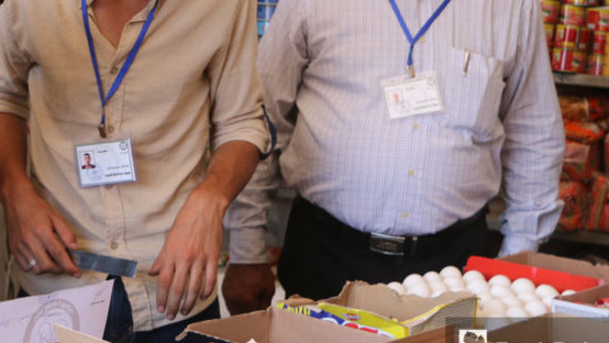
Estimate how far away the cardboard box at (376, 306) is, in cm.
183.0
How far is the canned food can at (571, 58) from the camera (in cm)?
387.5
